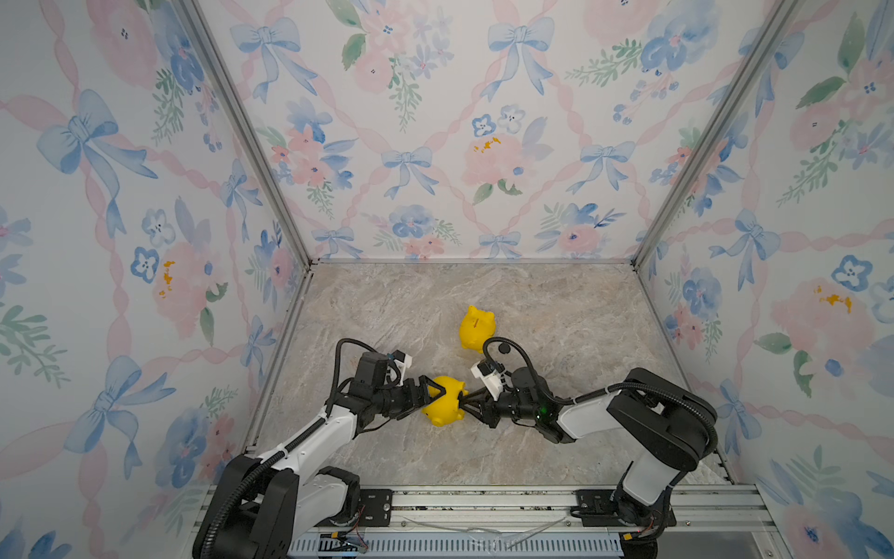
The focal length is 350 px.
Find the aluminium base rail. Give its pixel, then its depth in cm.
(467, 515), 75.2 cm
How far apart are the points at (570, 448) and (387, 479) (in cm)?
44.1
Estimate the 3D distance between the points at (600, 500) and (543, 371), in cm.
32.4
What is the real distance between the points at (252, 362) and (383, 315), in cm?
37.9
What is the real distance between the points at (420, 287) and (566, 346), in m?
0.50
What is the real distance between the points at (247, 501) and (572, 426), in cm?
53.5
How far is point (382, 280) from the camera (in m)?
1.18
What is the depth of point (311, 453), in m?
0.49
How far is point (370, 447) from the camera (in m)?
0.84
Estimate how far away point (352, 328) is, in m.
1.06
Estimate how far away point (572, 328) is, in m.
1.06
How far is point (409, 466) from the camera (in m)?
0.82
